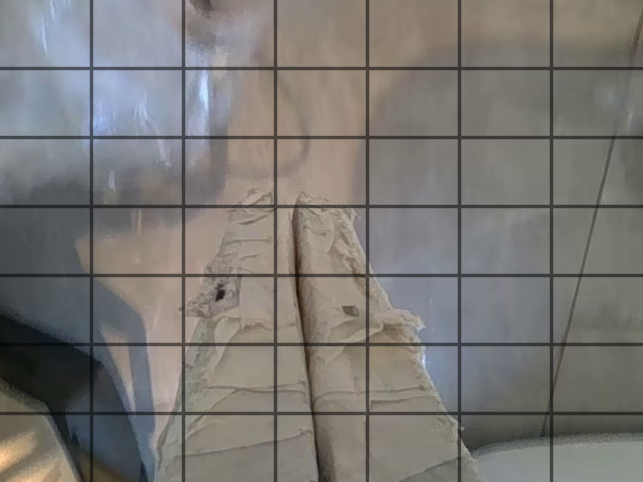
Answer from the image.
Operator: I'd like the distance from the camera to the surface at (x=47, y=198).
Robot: 59.4 cm.
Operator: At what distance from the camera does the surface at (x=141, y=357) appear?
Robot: 65.9 cm.
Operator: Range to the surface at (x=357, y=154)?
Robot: 64.5 cm.
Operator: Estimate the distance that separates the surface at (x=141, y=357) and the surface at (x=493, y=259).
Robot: 38.7 cm.
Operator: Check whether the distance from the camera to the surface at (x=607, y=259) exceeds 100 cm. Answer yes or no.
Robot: No.
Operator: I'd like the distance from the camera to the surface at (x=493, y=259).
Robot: 71.0 cm.
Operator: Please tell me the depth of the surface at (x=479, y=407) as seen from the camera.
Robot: 76.1 cm.
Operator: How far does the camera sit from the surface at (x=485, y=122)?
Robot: 66.4 cm.
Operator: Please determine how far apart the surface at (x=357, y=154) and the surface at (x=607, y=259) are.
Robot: 30.6 cm.
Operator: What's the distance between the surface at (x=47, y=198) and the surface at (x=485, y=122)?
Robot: 43.7 cm.
